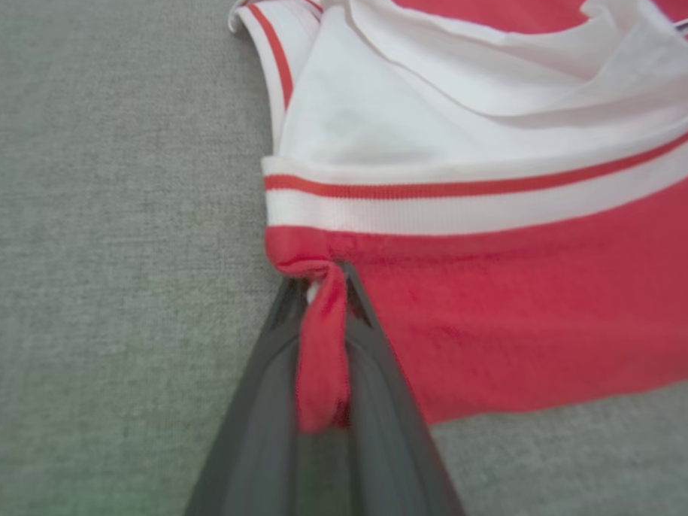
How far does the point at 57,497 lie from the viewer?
0.071 m

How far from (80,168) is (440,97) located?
0.118 meters

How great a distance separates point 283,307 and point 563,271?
0.075 m

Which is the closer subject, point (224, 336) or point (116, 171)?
point (224, 336)

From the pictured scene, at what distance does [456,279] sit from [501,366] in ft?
0.078

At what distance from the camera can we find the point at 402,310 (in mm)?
92

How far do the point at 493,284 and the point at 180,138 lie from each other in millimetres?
105

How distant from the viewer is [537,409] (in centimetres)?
8.7

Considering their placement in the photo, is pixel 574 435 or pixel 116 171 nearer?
pixel 574 435

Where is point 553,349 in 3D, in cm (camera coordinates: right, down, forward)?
(5.1, 2.2, 9.0)

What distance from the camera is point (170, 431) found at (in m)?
0.079

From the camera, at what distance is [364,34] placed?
130 mm

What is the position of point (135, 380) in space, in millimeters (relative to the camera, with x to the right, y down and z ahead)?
(-48, 28, 83)

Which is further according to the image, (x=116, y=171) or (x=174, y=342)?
(x=116, y=171)

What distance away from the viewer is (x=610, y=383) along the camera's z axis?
0.294ft

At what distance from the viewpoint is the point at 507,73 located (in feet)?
0.432

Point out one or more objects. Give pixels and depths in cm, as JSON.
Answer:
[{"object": "garment", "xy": [320, 350], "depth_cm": 7.5}]

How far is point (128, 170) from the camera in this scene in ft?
0.361
